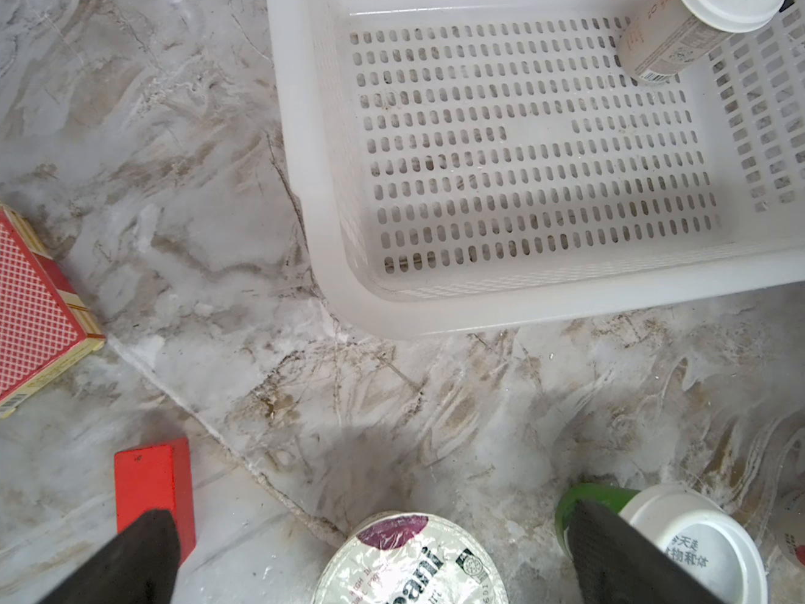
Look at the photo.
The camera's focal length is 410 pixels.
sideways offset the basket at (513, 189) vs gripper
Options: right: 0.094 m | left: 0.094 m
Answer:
right: 0.094 m
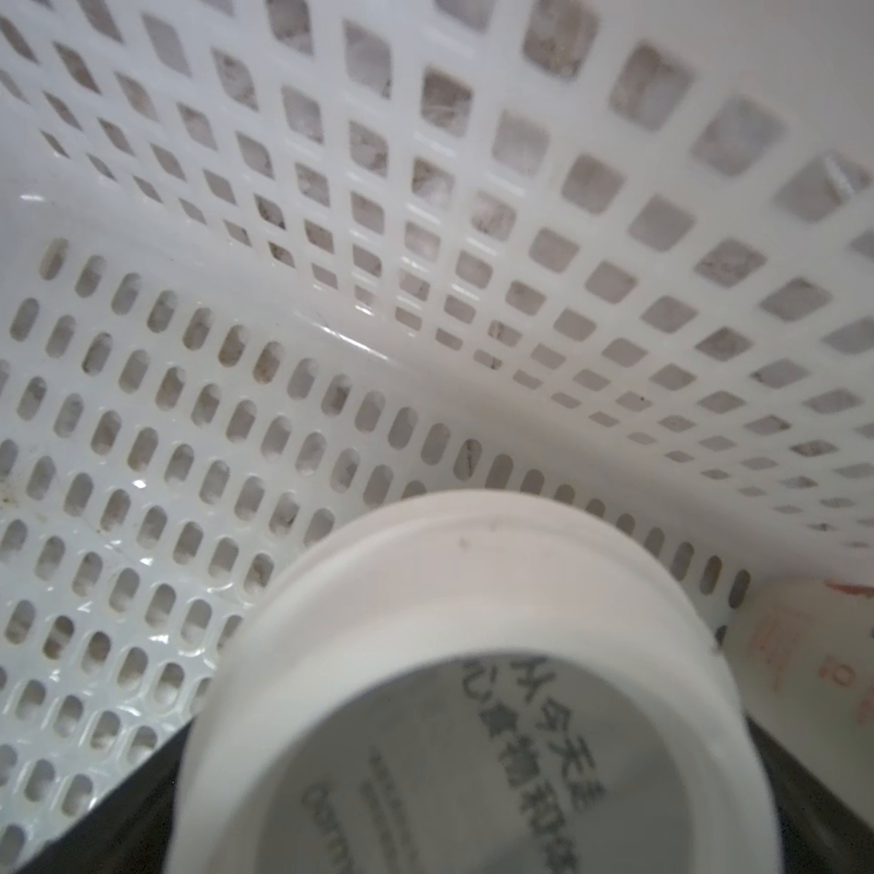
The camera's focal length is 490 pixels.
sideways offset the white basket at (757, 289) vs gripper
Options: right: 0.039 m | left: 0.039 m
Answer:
right: 0.039 m
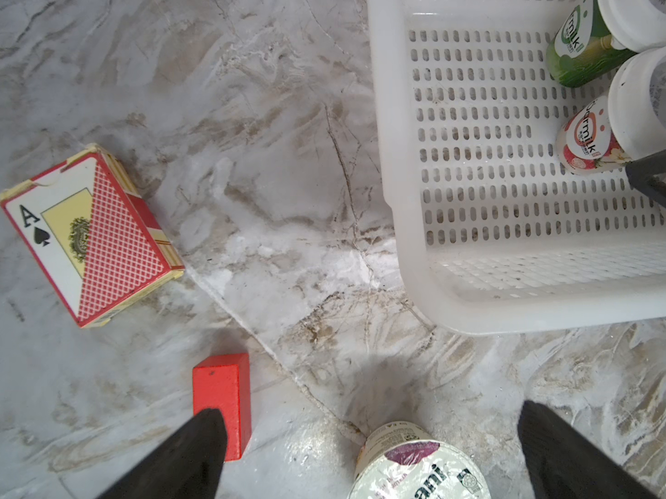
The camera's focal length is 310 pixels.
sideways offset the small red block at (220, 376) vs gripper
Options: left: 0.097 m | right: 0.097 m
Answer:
left: 0.097 m
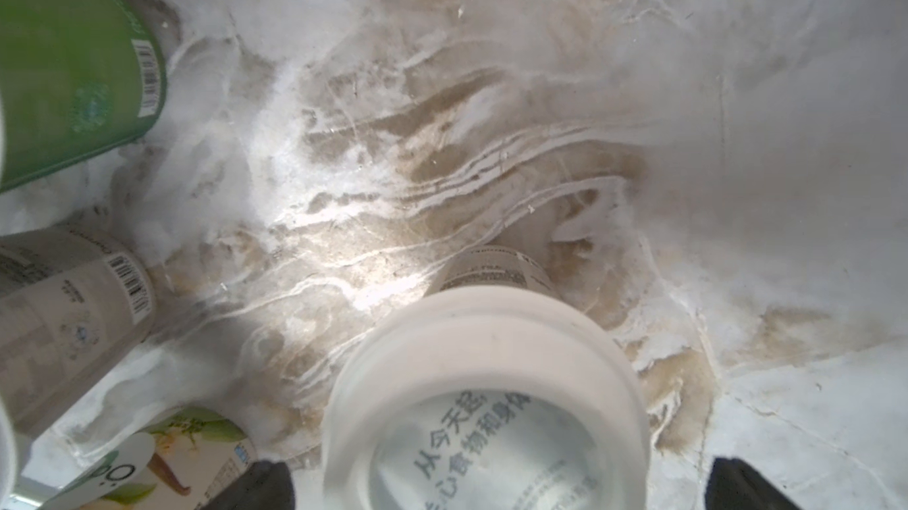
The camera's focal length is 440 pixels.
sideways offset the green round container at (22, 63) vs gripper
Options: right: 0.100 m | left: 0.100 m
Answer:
left: 0.100 m
